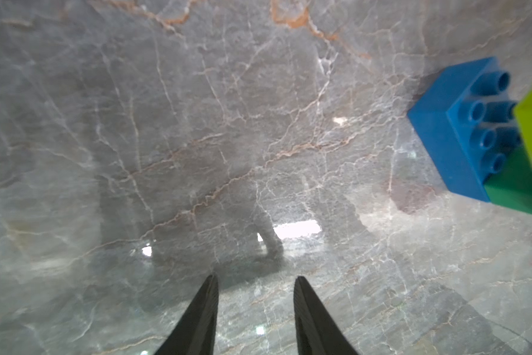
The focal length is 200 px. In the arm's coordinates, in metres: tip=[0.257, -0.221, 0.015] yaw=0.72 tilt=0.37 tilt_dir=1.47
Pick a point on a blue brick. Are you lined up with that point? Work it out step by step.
Blue brick: at (462, 121)
Going straight down, the gripper lands at: (249, 277)
Gap right in the picture ~ 0.094 m
Gap up in the picture ~ 0.073 m
Picture right, in the arm's axes = (cos(yaw), sin(yaw)) = (cos(0.72), sin(0.72)) = (0.752, 0.659)
Picture up, in the arm's axes = (-sin(yaw), cos(yaw)) = (-0.659, 0.752)
Move = gap right * picture right + gap up * picture up = 0.094 * (0.752, 0.659) + 0.073 * (-0.659, 0.752) = (0.023, 0.117) m
Goal = tip + move = (0.257, -0.221) + (0.023, 0.117) = (0.280, -0.104) m
Distance to move = sqrt(0.023**2 + 0.117**2) = 0.119 m
Lined up (within 0.02 m)? 0.119 >= 0.02, so no
